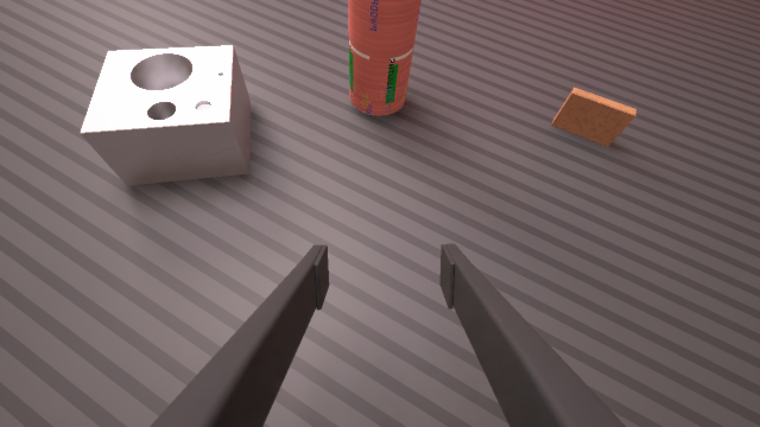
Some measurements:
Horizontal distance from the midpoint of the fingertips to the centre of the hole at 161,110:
19 cm
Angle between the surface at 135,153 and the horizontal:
90°
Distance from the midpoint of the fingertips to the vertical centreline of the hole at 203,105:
18 cm
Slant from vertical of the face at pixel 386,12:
0°
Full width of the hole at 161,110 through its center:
2 cm
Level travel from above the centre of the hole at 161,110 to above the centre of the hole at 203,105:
3 cm
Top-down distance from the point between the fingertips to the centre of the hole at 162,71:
23 cm
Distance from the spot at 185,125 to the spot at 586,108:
32 cm
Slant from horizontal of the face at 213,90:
0°
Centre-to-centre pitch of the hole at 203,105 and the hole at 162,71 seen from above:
5 cm
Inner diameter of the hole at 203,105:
1 cm
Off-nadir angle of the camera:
32°
